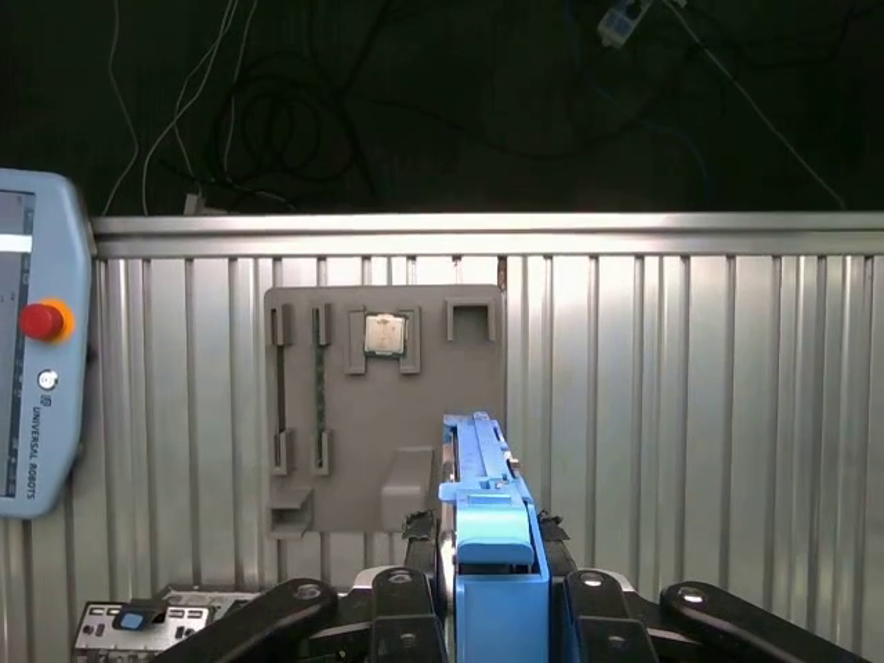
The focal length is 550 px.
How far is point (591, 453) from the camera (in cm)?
48.2
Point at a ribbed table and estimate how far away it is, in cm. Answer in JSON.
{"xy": [691, 415], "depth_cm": 47.8}
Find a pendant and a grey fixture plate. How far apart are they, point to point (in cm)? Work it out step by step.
Pendant: pixel (42, 359), depth ≈ 45.4 cm
Grey fixture plate: pixel (413, 401), depth ≈ 47.5 cm
Gap across the image ≈ 31.3 cm
Depth gap = 47.5 − 45.4 = 2.1 cm
Total distance = √(gap across the image² + depth gap²) = √(31.3² + 2.1²) = 31.4 cm
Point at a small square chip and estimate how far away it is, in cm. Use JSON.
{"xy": [384, 336], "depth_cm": 46.2}
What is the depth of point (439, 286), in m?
0.472
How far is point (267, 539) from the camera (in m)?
0.494
